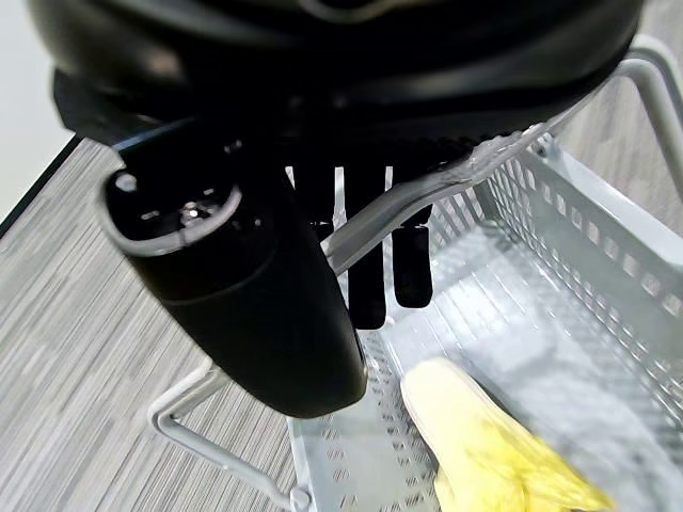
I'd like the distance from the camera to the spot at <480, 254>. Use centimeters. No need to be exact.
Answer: 39 cm
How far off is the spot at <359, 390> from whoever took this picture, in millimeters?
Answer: 85 mm
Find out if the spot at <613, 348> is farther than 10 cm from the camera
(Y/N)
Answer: Y
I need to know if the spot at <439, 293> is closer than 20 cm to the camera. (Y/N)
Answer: N
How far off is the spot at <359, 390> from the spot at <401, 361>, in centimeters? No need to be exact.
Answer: 33 cm
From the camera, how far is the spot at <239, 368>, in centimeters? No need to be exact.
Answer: 7 cm
